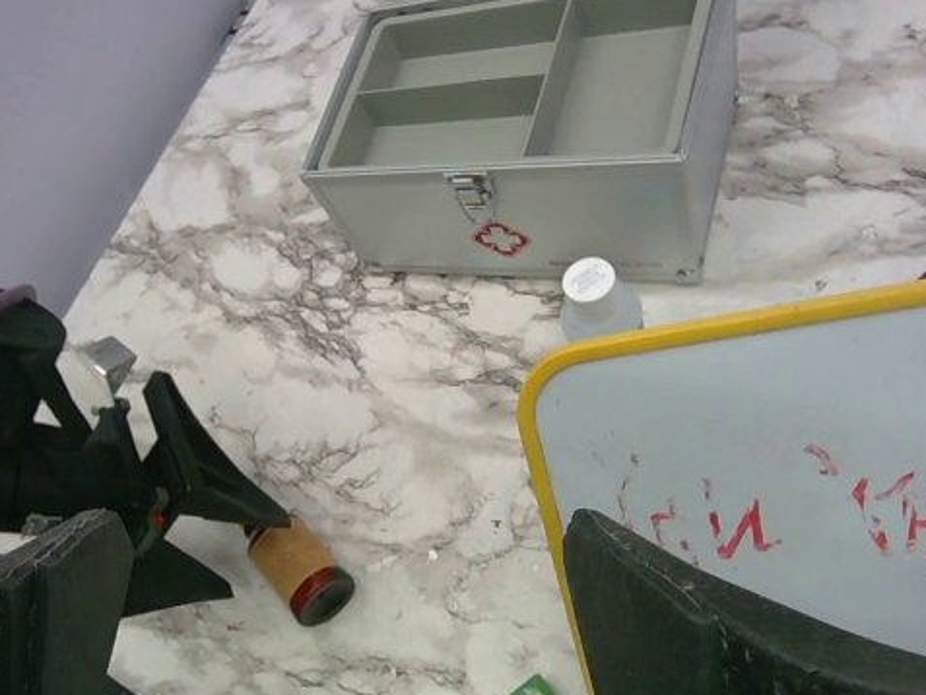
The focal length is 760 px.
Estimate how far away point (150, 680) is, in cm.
55.3
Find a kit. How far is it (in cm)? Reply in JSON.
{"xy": [527, 121], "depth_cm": 50.4}
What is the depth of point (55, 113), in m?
0.762
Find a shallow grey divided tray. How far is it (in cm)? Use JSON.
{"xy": [565, 76], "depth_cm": 49.2}
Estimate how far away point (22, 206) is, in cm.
75.8
